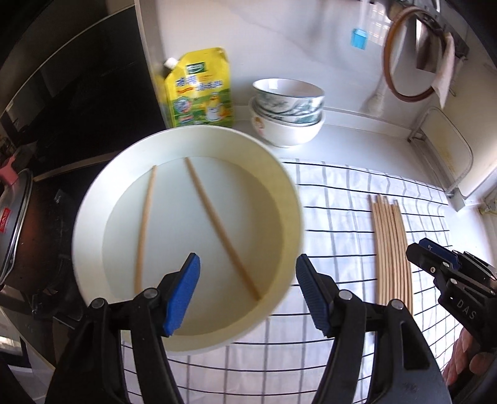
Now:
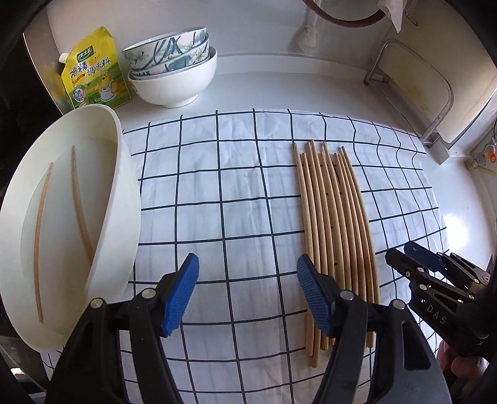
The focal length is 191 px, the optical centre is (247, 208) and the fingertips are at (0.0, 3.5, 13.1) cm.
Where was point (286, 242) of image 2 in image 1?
[368, 260]
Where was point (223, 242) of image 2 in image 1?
[335, 258]
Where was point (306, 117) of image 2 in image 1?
[378, 177]
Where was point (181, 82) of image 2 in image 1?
[302, 134]
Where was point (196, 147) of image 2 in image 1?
[311, 188]
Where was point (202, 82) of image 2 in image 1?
[311, 136]
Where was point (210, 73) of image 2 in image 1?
[317, 129]
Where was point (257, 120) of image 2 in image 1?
[349, 175]
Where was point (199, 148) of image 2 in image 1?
[314, 189]
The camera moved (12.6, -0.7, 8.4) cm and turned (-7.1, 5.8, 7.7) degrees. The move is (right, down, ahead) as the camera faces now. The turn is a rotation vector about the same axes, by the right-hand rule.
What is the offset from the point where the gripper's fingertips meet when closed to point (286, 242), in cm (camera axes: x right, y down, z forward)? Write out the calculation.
In image 1: (368, 260)
Lens distortion: too large to triangulate
Depth by eye: about 17.9 cm
Right of the camera = (x - centre x) * depth / focal length = (286 - 247) * 17.9 / 191 = 3.7 cm
Down from the camera = (y - centre y) * depth / focal length = (242 - 208) * 17.9 / 191 = 3.2 cm
Offset = (right, down, depth) - fingertips = (3.7, 3.2, 17.9) - (0.0, 3.5, 13.1) = (3.7, -0.3, 4.8) cm
Would closing now pinch that exact spot? no
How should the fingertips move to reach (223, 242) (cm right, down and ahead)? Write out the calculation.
In image 1: (335, 258)
Lens distortion: too large to triangulate
Depth by eye: about 17.6 cm
Right of the camera = (x - centre x) * depth / focal length = (223 - 247) * 17.6 / 191 = -2.2 cm
Down from the camera = (y - centre y) * depth / focal length = (242 - 208) * 17.6 / 191 = 3.1 cm
Offset = (right, down, depth) - fingertips = (-2.2, 3.1, 17.6) - (0.0, 3.5, 13.1) = (-2.2, -0.4, 4.5) cm
Would closing now pinch that exact spot? no
